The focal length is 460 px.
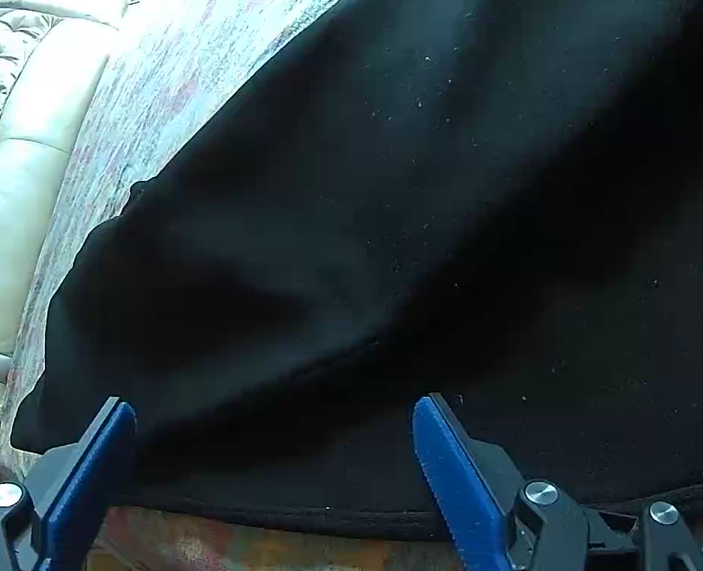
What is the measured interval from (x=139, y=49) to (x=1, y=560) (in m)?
1.067

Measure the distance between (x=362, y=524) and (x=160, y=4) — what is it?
1132 millimetres

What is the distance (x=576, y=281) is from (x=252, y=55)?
0.321 m

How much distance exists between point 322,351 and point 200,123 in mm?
297

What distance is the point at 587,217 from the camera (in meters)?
0.118

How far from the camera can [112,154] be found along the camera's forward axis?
68.2cm

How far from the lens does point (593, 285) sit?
0.112 m

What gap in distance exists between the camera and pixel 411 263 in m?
0.158

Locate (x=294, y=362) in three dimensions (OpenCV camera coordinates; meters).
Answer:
(-0.022, 0.030, 0.181)

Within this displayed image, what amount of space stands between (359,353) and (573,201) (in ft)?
0.292

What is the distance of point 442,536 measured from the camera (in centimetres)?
11.9

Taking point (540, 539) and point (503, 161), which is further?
point (503, 161)

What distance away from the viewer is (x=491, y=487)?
84mm

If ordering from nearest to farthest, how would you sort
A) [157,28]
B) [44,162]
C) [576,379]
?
[576,379], [157,28], [44,162]

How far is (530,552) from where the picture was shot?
0.068 metres

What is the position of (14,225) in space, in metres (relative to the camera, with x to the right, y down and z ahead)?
(-0.885, -0.163, 0.985)

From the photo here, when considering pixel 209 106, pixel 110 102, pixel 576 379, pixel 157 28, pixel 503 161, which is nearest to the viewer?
pixel 576 379

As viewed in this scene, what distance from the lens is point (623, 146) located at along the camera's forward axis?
113 millimetres

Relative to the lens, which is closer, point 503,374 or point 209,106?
point 503,374

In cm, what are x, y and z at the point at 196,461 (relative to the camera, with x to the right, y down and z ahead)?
(-7.7, 9.1, 21.6)

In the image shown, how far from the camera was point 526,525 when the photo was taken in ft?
0.246

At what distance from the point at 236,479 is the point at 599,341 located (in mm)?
160
